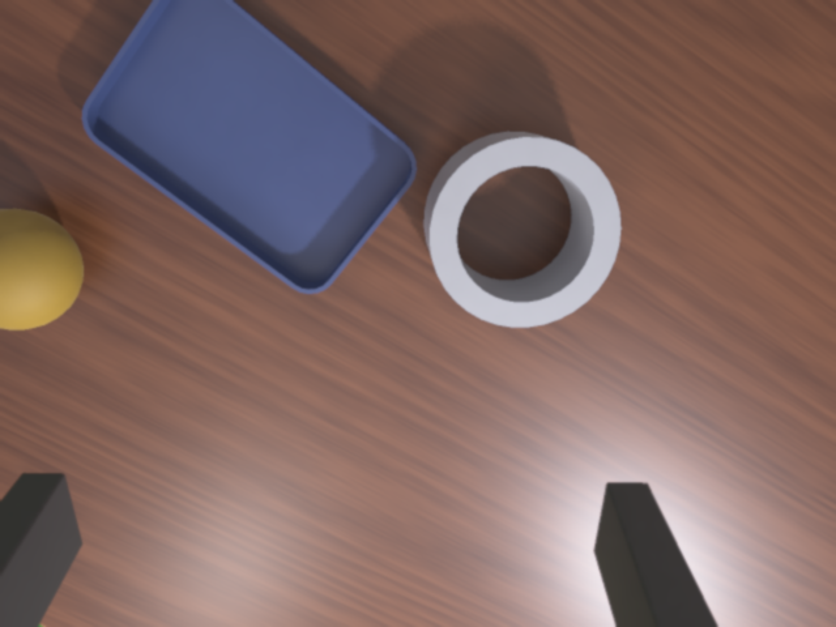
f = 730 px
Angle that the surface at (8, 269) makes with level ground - 23 degrees
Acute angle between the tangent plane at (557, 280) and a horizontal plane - 90 degrees
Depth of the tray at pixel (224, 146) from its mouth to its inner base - 17 mm
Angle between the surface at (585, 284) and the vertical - 90 degrees
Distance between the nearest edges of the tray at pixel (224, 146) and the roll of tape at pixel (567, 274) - 13 mm
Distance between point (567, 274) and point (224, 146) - 211 mm
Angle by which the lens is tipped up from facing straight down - 18 degrees
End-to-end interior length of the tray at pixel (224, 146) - 159 mm
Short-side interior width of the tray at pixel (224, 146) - 101 mm
